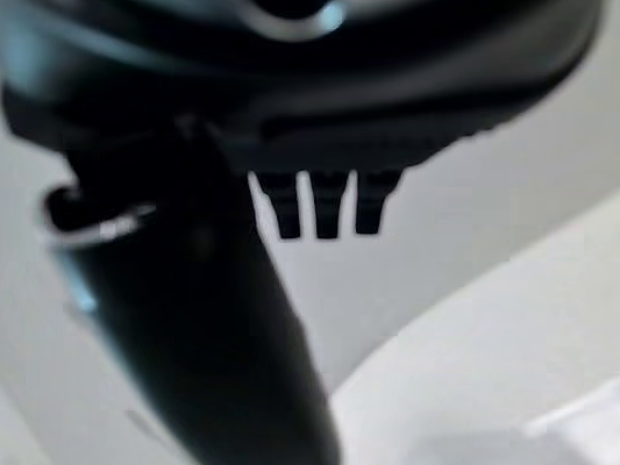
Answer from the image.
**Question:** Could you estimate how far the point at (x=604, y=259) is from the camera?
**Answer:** 37.0 cm or so.

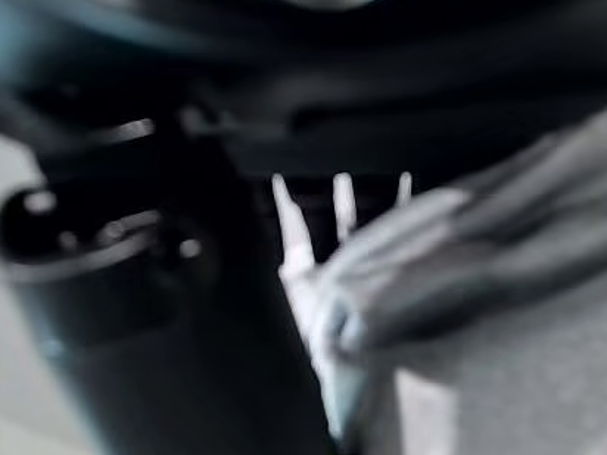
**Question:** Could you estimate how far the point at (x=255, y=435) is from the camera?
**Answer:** 7.0 cm or so.

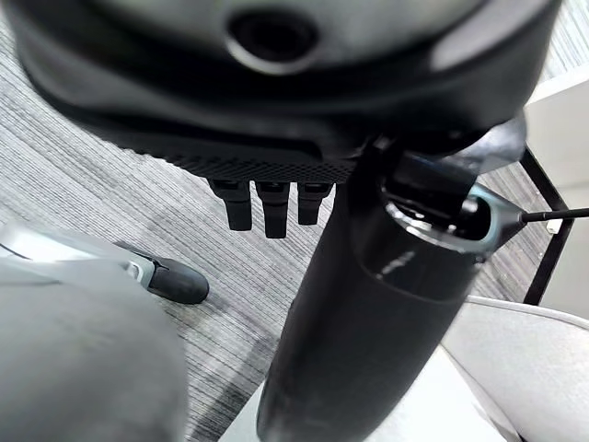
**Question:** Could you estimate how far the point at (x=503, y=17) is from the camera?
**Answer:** 4.1 cm or so.

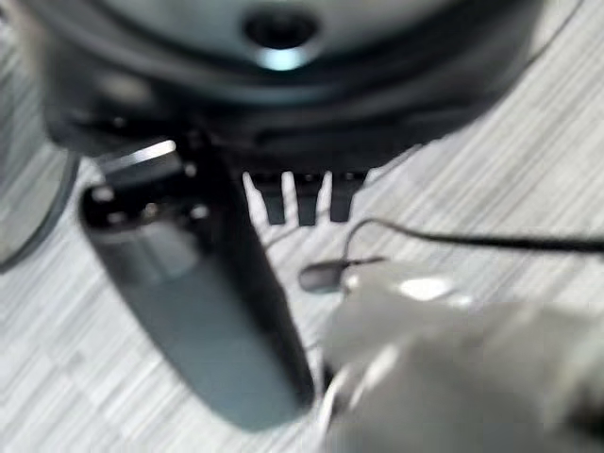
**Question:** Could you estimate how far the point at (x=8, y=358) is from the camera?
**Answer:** 70.9 cm or so.

